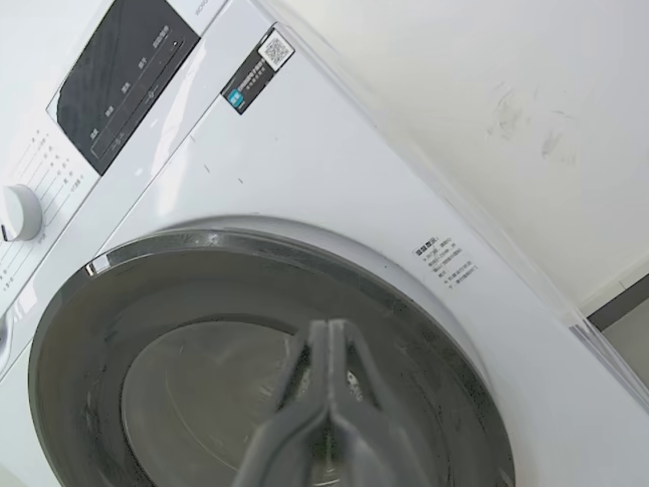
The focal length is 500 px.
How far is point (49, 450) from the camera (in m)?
0.544
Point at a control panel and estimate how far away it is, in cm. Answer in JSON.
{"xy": [123, 67], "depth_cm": 41.3}
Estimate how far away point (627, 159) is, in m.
0.887
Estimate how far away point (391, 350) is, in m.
0.394
